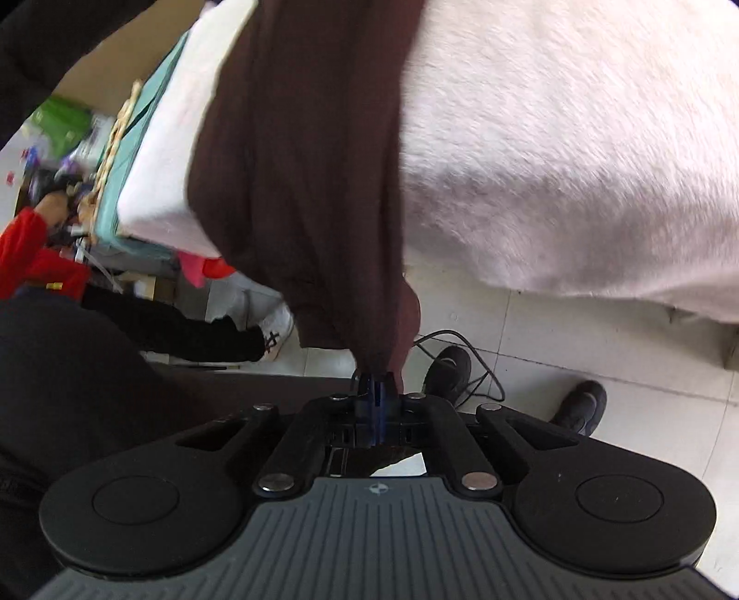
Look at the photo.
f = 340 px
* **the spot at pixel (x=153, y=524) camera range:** 4.0 centimetres.
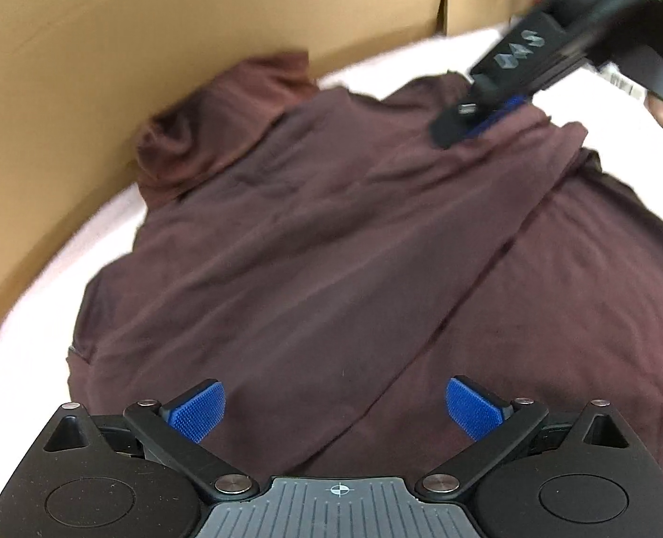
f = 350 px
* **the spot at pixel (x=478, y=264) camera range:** 17.1 centimetres.
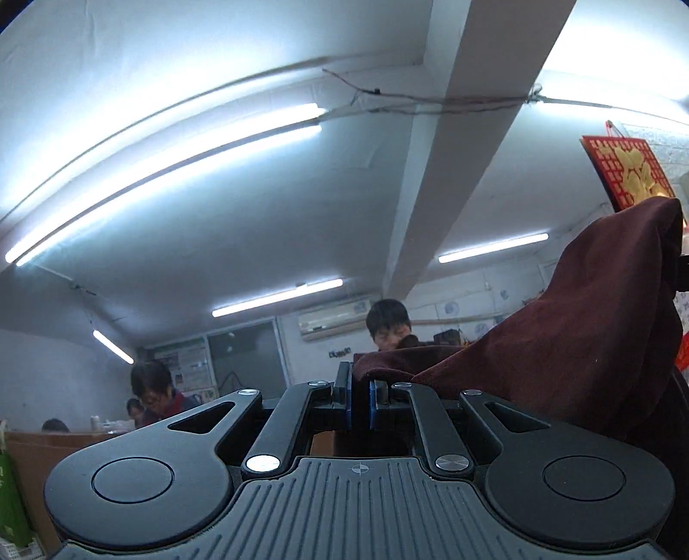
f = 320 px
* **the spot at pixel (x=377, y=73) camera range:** 130.6 centimetres.
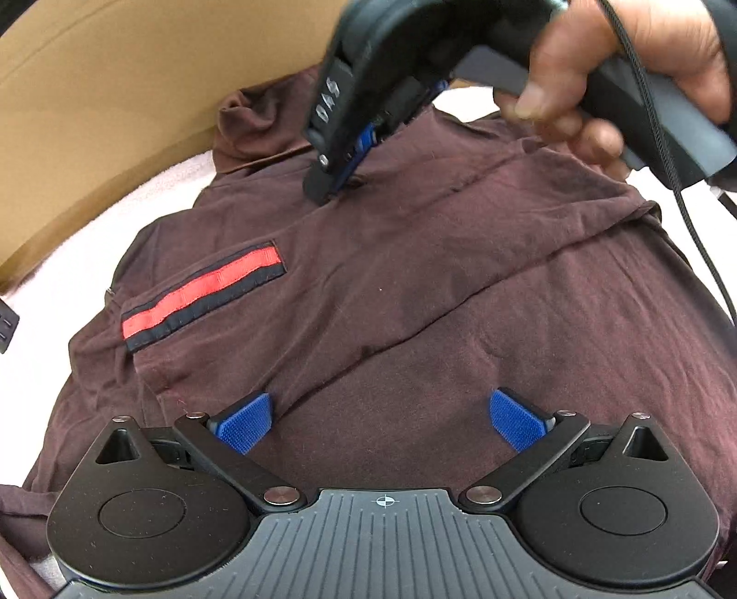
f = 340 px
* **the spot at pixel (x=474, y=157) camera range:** 21.9 centimetres.
